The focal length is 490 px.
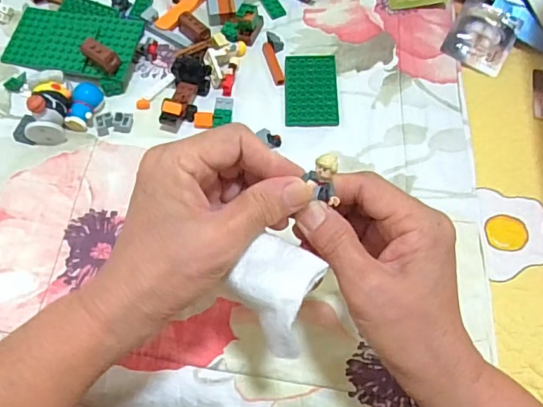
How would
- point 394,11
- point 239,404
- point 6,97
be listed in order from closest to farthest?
point 239,404 < point 6,97 < point 394,11

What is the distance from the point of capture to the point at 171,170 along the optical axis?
0.793ft

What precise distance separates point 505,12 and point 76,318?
469 mm

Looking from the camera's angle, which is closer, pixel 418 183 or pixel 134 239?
pixel 134 239

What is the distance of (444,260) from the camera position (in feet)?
0.820

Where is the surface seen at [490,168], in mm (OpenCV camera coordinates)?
(188, -30, 422)

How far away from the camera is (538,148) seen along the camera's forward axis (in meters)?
0.431

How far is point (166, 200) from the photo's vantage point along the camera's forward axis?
240mm

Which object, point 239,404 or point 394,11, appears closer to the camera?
point 239,404

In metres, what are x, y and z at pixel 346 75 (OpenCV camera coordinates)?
(0.071, -0.121, 0.462)

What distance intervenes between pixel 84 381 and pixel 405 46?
40.4 centimetres

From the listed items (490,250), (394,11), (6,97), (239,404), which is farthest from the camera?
(394,11)

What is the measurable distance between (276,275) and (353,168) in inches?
7.68

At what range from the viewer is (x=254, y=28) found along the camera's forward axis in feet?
1.588

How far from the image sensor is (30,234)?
1.254ft

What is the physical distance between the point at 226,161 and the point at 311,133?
0.623ft

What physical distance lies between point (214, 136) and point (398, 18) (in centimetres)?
32.3

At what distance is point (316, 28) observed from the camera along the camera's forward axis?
49.1 cm

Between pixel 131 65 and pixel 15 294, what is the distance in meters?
0.231

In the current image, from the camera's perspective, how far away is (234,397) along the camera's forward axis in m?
0.347

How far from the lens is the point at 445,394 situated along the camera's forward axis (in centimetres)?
23.7

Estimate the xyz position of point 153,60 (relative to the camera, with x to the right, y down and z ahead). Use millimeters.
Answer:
(-113, -138, 471)

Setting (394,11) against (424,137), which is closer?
(424,137)
